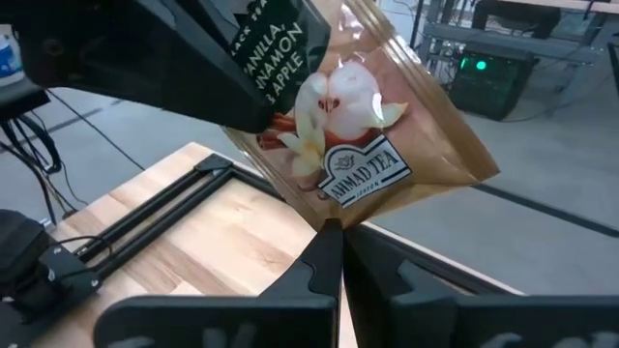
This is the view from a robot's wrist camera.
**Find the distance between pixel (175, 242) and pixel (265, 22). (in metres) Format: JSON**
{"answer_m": 0.531}

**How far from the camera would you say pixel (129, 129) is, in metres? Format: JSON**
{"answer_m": 2.307}

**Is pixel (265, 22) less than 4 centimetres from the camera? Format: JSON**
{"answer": false}

